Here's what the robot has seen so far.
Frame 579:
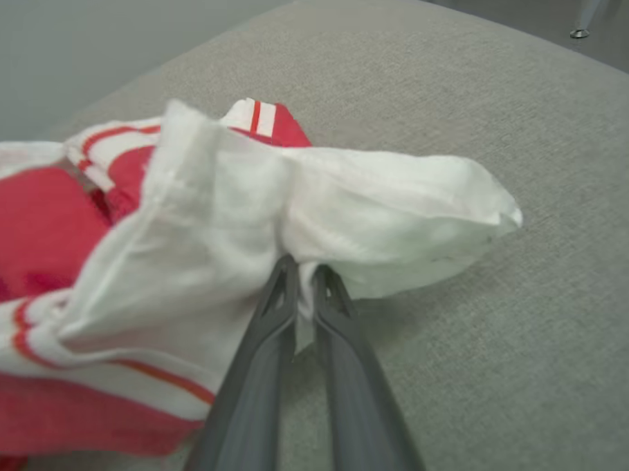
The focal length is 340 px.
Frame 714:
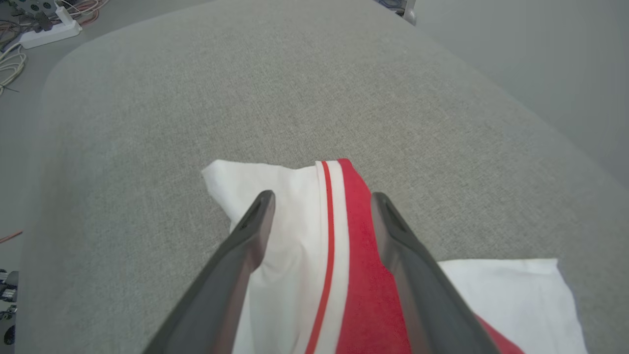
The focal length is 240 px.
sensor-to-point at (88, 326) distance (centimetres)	14.5
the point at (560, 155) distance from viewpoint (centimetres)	20.4
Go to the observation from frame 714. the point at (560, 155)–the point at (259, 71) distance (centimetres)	29.5
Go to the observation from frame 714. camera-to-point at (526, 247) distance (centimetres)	15.5
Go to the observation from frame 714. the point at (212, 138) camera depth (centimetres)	20.9
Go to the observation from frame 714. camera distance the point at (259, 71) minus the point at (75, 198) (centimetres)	6.0
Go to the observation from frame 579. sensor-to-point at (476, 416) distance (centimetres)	11.7
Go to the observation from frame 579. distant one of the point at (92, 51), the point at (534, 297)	point at (92, 51)
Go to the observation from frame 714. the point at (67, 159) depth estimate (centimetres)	21.7
